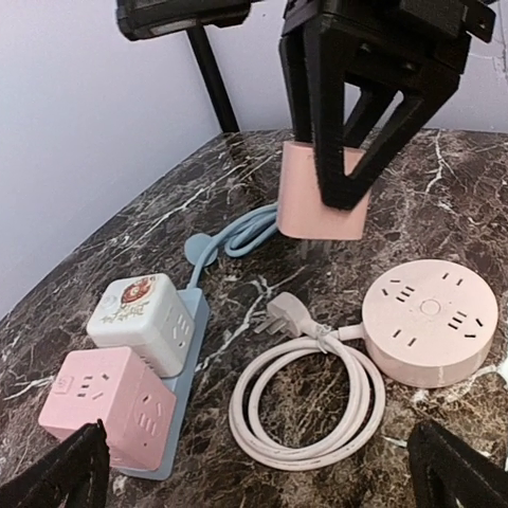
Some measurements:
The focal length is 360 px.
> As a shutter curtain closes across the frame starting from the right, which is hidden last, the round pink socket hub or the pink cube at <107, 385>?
the pink cube
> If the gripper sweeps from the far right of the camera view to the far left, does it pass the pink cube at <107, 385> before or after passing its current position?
after
